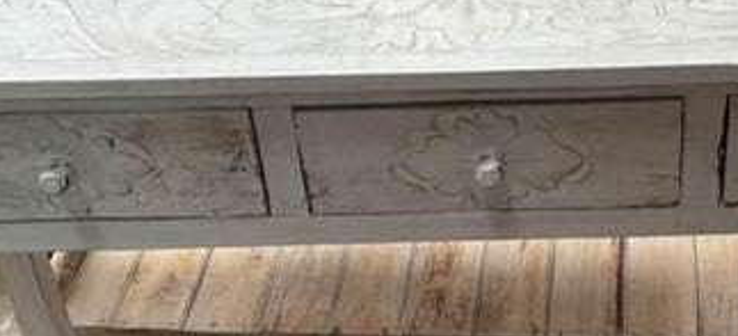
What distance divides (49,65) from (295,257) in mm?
884

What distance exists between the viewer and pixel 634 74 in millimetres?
1034

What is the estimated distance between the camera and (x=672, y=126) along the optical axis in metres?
1.08

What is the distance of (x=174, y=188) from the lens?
3.84 ft

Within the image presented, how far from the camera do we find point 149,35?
115cm

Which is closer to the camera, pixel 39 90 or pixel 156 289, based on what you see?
pixel 39 90

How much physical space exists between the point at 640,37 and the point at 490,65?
136mm

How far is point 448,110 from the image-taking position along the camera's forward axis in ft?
3.62

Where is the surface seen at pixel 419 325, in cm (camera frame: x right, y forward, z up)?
(7, 181, -23)

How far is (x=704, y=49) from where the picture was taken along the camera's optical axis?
1046mm

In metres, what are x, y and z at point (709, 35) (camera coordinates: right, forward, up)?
(0.29, 1.07, 0.11)

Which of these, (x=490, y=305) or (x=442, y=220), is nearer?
(x=442, y=220)

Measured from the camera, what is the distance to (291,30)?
1135 millimetres

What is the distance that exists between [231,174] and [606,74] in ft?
1.15

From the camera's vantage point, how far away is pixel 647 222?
1.15 metres

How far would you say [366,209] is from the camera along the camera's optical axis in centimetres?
117

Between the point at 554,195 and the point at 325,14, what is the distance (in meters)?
0.26

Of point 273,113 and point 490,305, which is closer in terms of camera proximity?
point 273,113

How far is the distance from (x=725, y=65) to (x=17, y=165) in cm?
63

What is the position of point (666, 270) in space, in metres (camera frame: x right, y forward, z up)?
(0.44, 1.85, -0.15)

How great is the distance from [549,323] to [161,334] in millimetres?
555
